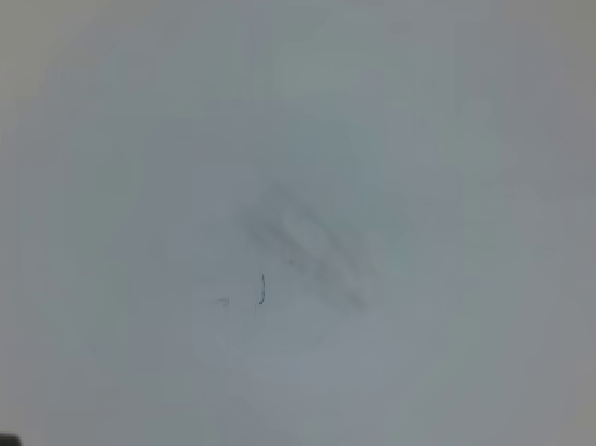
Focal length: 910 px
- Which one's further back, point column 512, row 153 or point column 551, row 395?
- Point column 512, row 153
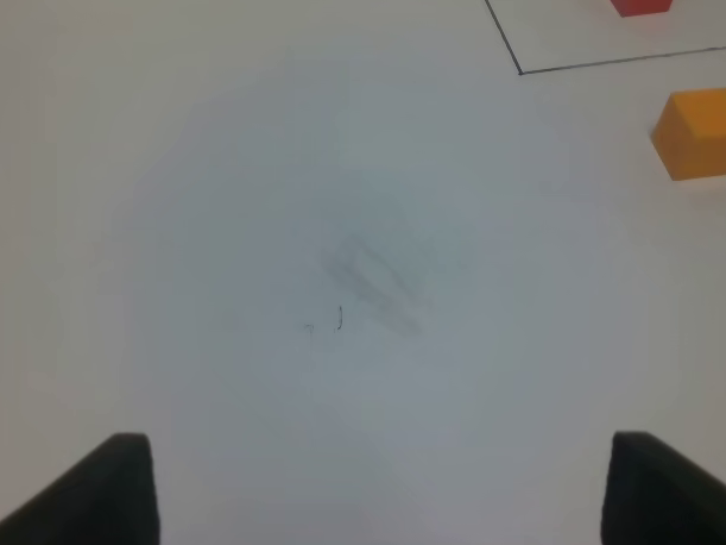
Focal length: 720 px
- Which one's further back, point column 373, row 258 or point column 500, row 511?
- Point column 373, row 258
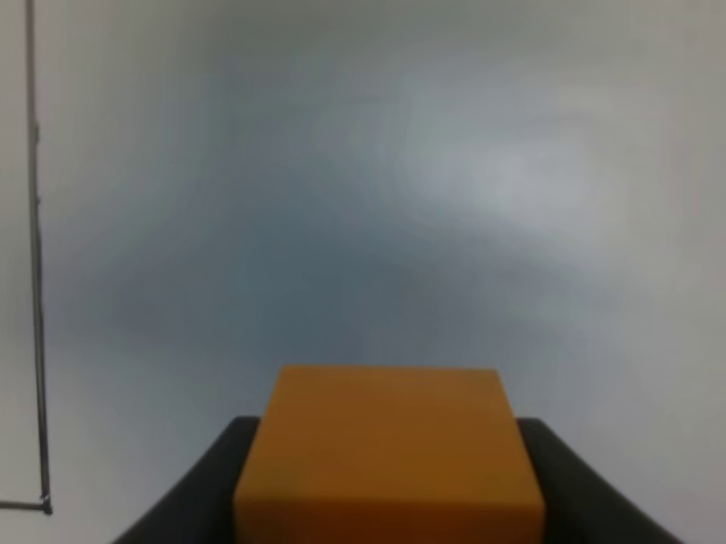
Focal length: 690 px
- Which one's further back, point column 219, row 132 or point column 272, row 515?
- Point column 219, row 132
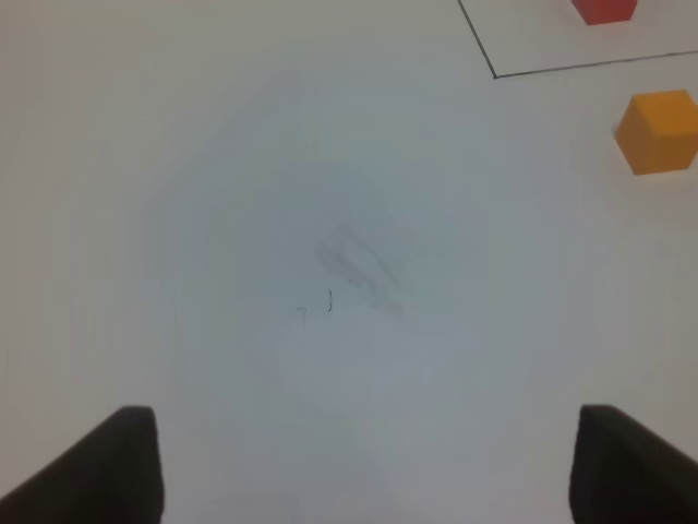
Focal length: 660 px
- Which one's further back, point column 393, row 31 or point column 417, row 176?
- Point column 393, row 31
